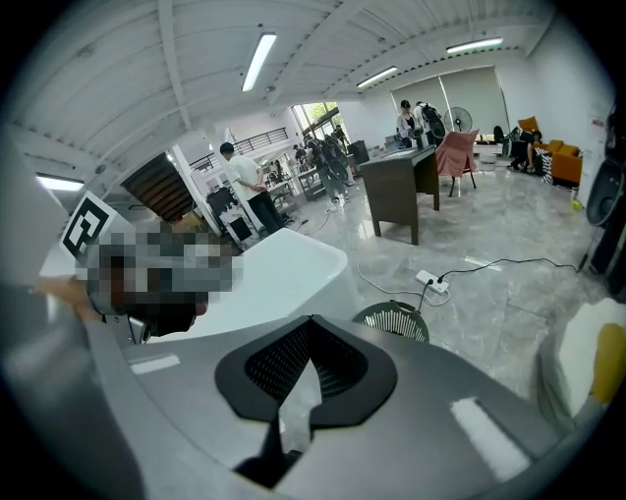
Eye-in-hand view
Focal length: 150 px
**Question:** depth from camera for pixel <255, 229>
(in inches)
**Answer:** 113.3 inches

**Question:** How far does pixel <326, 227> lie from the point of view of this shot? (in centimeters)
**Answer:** 214.0 centimeters

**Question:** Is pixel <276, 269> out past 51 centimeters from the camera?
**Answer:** yes

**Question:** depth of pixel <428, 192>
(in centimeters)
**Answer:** 135.1 centimeters

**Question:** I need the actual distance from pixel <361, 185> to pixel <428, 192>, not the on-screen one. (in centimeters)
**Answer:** 222.7 centimeters

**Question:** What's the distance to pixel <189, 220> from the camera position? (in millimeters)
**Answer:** 2454 millimeters

